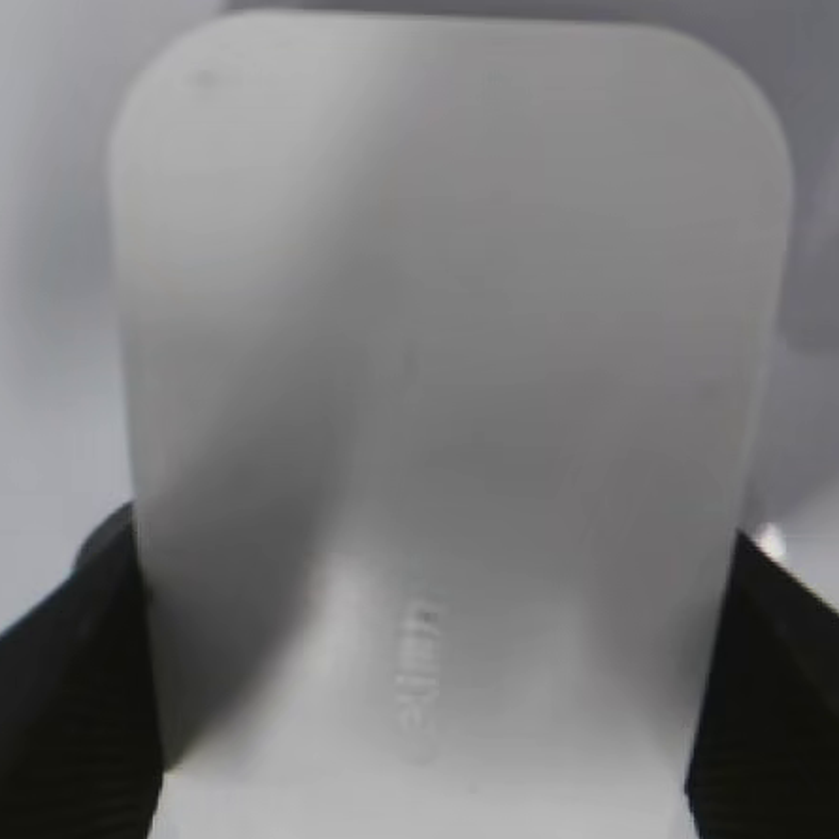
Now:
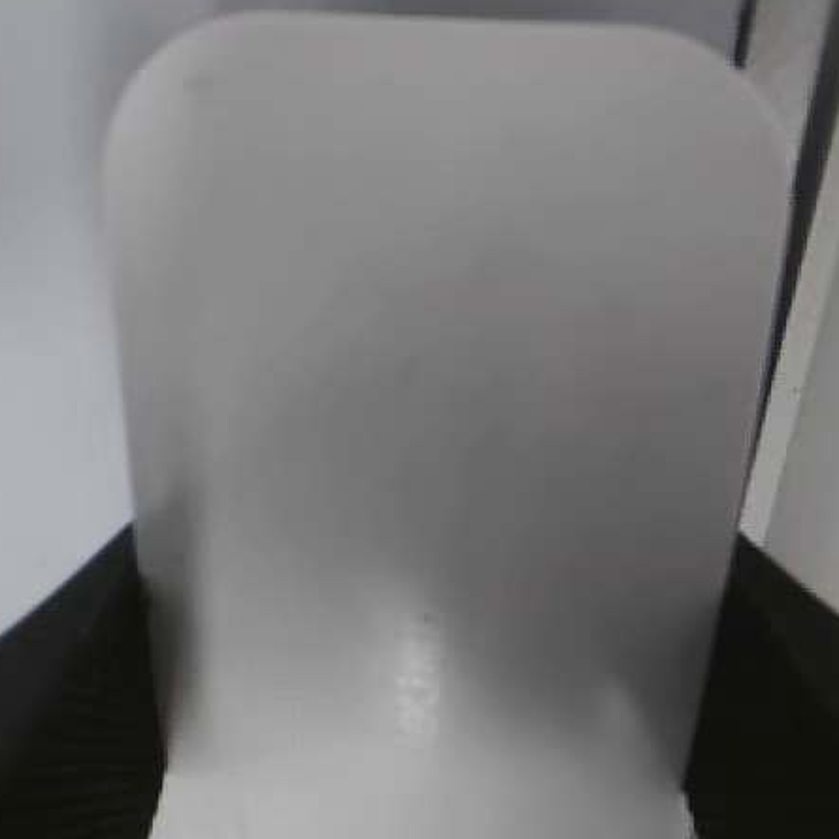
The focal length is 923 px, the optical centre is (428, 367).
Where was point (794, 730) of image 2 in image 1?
on the gripper
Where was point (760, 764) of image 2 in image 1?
on the gripper
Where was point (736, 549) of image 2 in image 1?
on the gripper
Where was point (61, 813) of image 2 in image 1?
on the gripper
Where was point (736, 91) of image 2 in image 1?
moved
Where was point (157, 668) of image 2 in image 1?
on the gripper
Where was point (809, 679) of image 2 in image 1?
on the gripper
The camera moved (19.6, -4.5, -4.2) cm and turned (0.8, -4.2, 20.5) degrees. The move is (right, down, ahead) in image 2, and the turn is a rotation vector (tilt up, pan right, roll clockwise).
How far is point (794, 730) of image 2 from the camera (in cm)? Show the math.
In image 1: it moves with the camera, so can't triangulate
Depth by eye ≈ 8.0 cm
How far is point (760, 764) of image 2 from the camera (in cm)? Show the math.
In image 1: it moves with the camera, so can't triangulate
Depth by eye ≈ 8.7 cm
